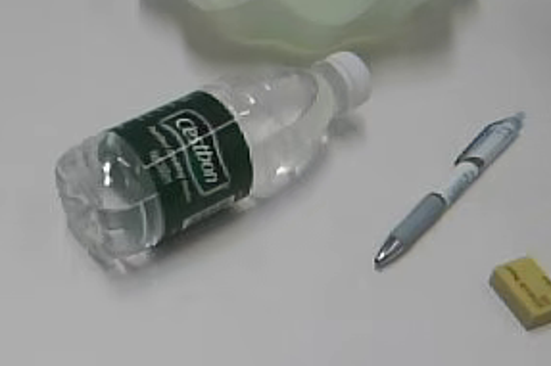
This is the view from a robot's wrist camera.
**Question:** Would the claim that the yellow eraser is larger than the bottle seen at x=233, y=140 be incorrect for the real objects?
**Answer:** Yes.

**Question:** If a robot mixed up left and right and fetched what it thought was the left one of the bottle seen at x=233, y=140 and the yellow eraser in this image, which would it bring, the yellow eraser or the bottle seen at x=233, y=140?
**Answer:** The yellow eraser.

**Question:** If a camera held a short fixed distance away must tile images to capture a whole object, which of the bottle seen at x=233, y=140 or the yellow eraser would need fewer tiles?
**Answer:** The yellow eraser.

**Question:** If this photo were turned upside down, which would then appear higher in it: the bottle seen at x=233, y=140 or the yellow eraser?
**Answer:** The yellow eraser.

**Question:** Would a hand coming straight in from the left edge of the frame pass the yellow eraser's horizontal position before reaching the bottle seen at x=233, y=140's?
**Answer:** No.

